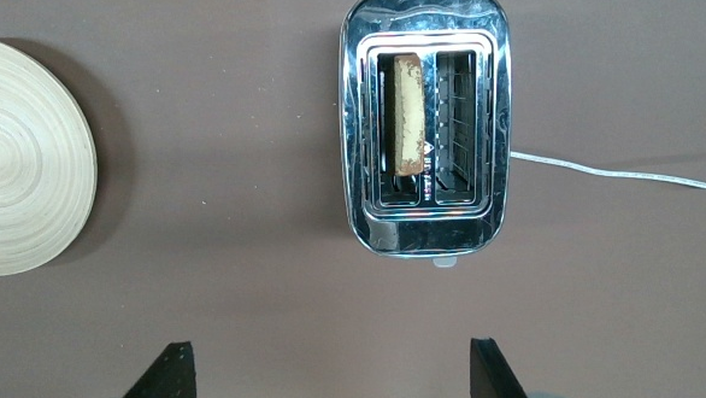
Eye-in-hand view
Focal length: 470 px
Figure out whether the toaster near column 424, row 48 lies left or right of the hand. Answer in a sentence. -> To reach the toaster, the hand has to go right.
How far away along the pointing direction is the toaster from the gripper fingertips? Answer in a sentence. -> Counting only the direction the gripper points, the toaster is ahead of the jaw tips by 261 millimeters.
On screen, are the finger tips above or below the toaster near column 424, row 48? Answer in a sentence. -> The finger tips appear below the toaster near column 424, row 48 in the shot.
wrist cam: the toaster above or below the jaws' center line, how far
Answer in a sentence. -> The gripper-frame vertical offset from the gripper line to the toaster comes out to 143 millimeters up.
